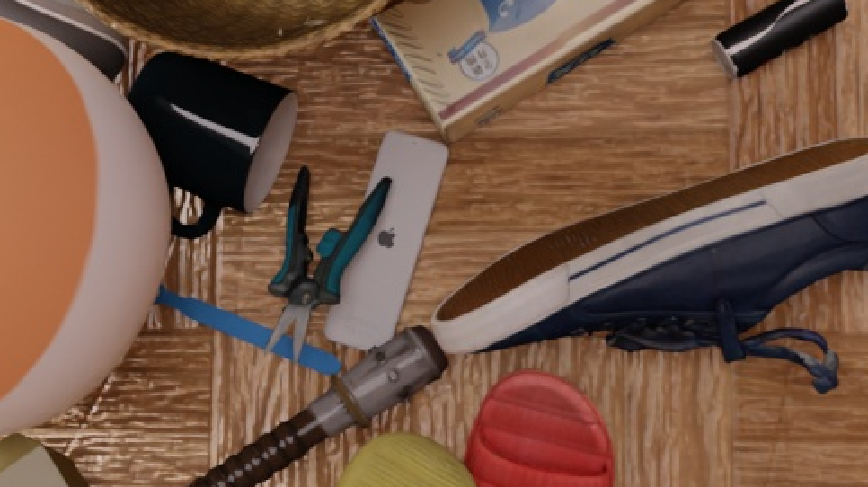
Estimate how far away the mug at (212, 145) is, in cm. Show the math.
Edges: (195, 57), (195, 238)
Real size ≈ 12.0 cm
Apparent size = 238 - 57 = 181 px
Focal length ≈ 1650 px
Distance from the camera = focal length × real size / apparent size = 1650 × 12.0 / 181 = 109.4 cm
